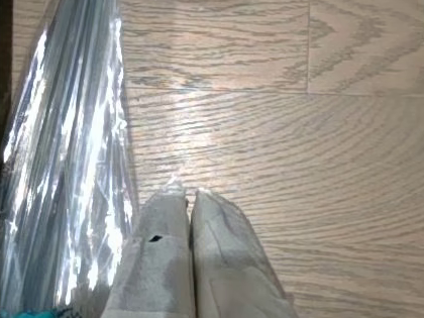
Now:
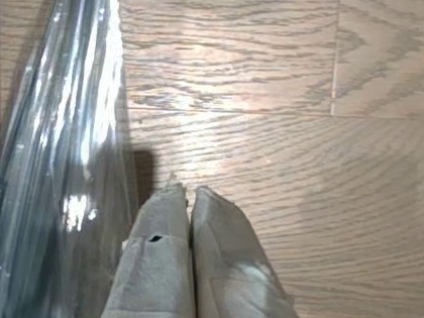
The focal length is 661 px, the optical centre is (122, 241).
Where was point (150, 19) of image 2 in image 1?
[146, 11]
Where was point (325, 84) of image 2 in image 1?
[301, 65]
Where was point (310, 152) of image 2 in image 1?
[290, 126]
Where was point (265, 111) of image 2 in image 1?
[248, 89]
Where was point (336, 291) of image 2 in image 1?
[320, 254]
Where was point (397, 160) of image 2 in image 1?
[368, 132]
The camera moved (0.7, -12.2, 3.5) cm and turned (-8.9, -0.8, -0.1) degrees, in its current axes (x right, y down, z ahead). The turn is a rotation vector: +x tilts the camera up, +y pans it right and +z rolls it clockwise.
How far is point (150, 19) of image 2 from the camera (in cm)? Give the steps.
Same point in image 1: (146, 11)
Lens distortion: small
Corrected for the turn = (146, 11) rotated by (8.9, 0.8, 0.1) degrees = (158, -112)
Parallax in y = -112 - 19 = -131 px
Pixels from centre = -112 - 241 = -353 px
Depth = (focal length × move down - pixels from centre × move ahead) / parallax = (661 × (-12.2) - (-353) × 3.5) / (-131) = (-8064.2 - (-1235.5)) / (-131) = -6828.7 / (-131) = 52.1 cm
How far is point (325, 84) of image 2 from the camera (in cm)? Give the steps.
Same point in image 1: (301, 65)
Lens distortion: small
Corrected for the turn = (301, 65) rotated by (8.9, 0.8, 0.1) degrees = (322, -51)
Parallax in y = -51 - 84 = -135 px
Pixels from centre = -51 - 241 = -292 px
Depth = (focal length × move down - pixels from centre × move ahead) / parallax = (661 × (-12.2) - (-292) × 3.5) / (-135) = (-8064.2 - (-1022)) / (-135) = -7042.2 / (-135) = 52.2 cm
